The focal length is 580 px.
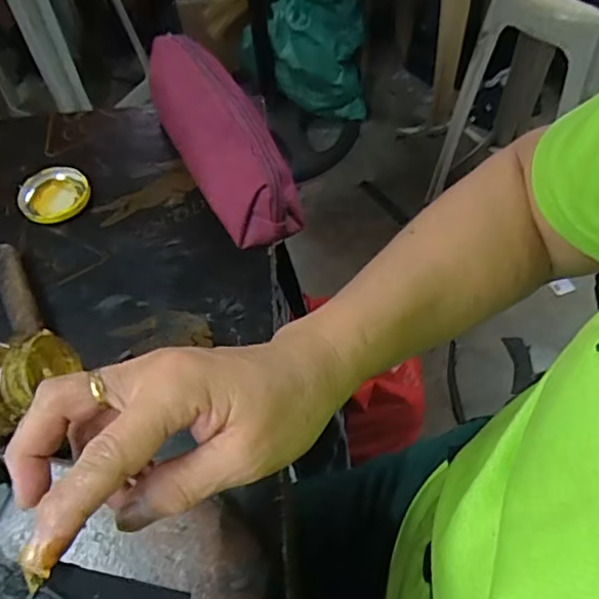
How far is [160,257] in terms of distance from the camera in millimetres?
476

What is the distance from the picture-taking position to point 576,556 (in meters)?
0.210

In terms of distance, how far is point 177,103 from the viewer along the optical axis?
518 millimetres

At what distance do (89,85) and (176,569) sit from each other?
181.6cm

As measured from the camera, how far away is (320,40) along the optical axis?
144.4cm

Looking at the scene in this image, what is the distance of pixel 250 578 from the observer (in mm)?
313

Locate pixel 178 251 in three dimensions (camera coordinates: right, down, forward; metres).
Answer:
(-0.097, -0.038, 0.475)

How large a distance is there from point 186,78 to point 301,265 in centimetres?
94.1

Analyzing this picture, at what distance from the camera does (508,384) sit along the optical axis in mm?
1199

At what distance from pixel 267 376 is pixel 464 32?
1.398m

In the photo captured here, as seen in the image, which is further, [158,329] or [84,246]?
[84,246]

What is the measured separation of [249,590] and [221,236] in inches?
10.78

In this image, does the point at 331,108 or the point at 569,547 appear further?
the point at 331,108

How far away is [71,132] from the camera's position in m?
0.579

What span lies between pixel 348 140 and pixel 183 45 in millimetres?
1114

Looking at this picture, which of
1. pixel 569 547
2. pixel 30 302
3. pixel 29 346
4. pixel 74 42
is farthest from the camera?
pixel 74 42

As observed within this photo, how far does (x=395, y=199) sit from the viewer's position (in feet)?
5.030

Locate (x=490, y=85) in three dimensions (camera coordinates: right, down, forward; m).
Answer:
(0.522, -0.578, 1.634)

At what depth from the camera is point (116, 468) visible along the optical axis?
21.3cm

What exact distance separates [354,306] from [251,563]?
0.157 m

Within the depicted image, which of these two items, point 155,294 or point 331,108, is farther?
point 331,108

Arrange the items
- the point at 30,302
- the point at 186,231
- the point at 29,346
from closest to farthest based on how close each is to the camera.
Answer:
1. the point at 29,346
2. the point at 30,302
3. the point at 186,231

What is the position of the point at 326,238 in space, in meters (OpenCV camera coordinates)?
(0.069, -0.151, 1.487)
